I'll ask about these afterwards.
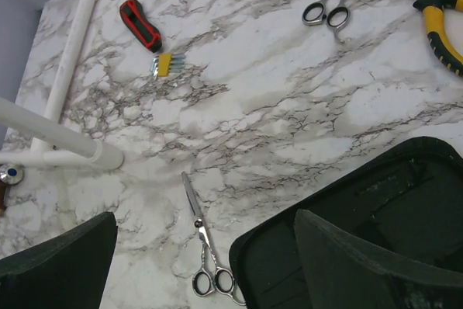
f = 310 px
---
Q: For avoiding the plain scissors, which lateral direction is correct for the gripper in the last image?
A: left
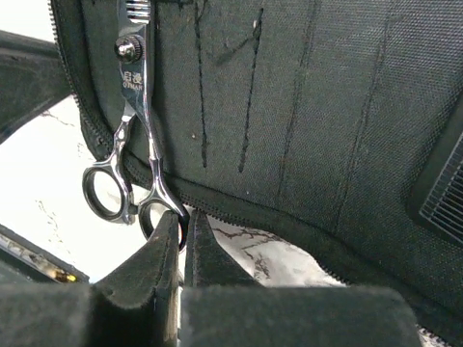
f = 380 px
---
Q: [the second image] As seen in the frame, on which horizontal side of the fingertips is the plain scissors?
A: left
